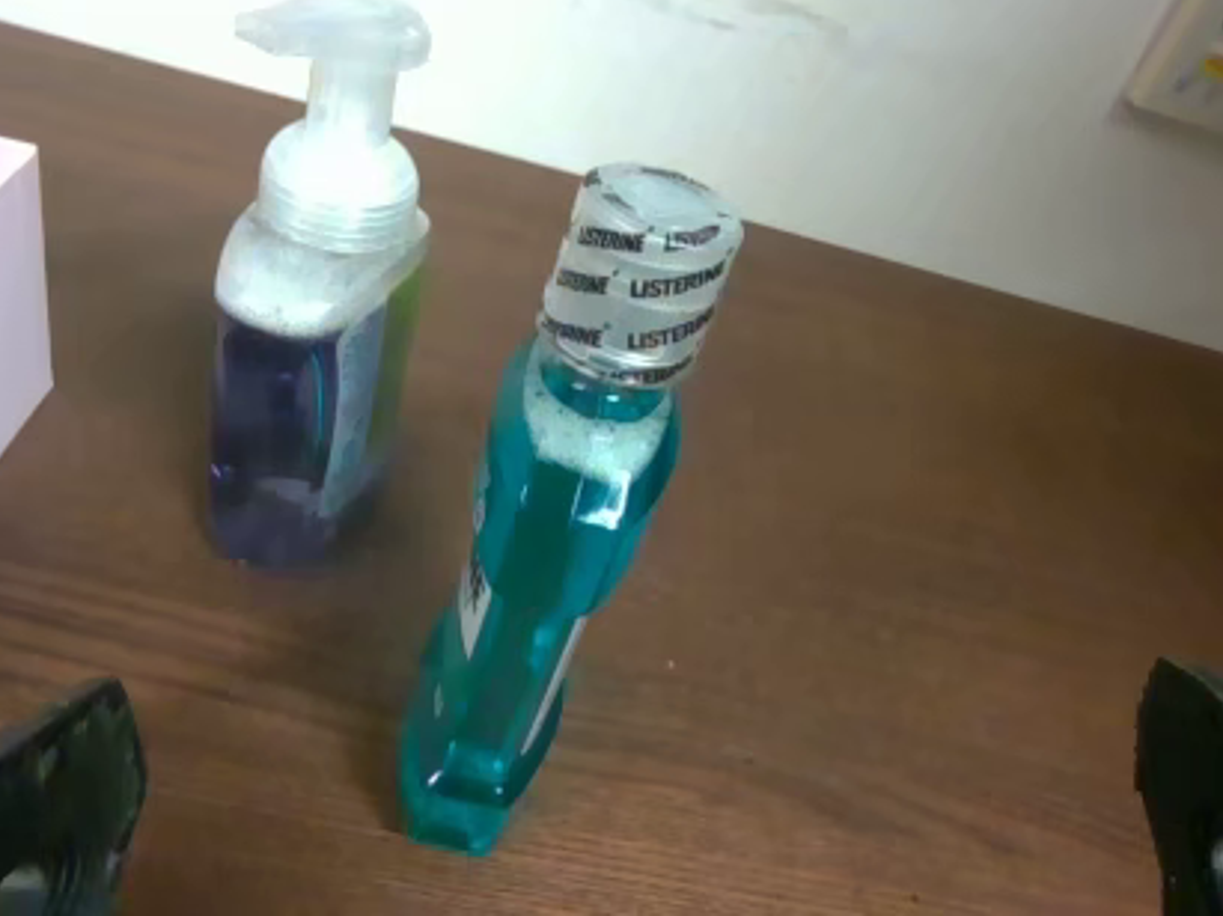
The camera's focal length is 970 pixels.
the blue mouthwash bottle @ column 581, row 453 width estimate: 3.6cm.
